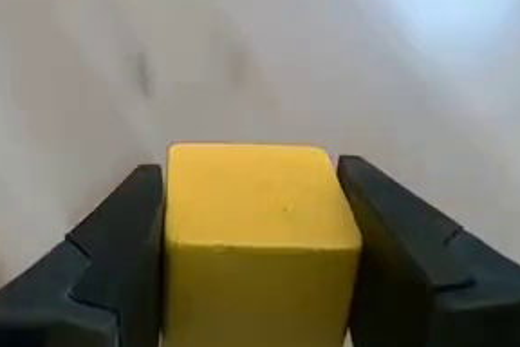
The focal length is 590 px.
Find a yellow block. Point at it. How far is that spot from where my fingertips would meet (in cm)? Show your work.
Where the fingertips would meet: at (231, 193), depth ≈ 10.9 cm
Yellow block: at (264, 243), depth ≈ 8.1 cm
Forward = object depth - fingertip depth = 8.1 - 10.9 = -2.8 cm
Right of the fingertips ≈ 0.2 cm
Down from the fingertips ≈ 0.2 cm
Total distance = sqrt(forward^2 + right^2 + down^2) = sqrt((-2.8)^2 + 0.2^2 + 0.2^2) = 2.8 cm
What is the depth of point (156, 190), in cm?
9.2
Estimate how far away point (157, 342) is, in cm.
8.7
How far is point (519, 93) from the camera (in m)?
0.176
